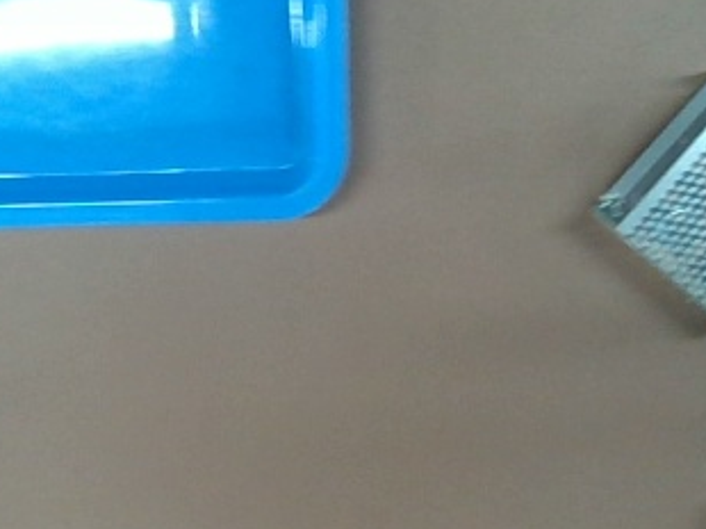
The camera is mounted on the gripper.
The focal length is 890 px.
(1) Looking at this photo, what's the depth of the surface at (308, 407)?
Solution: 538 mm
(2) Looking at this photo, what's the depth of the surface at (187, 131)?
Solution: 501 mm
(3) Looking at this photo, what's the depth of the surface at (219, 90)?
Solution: 498 mm
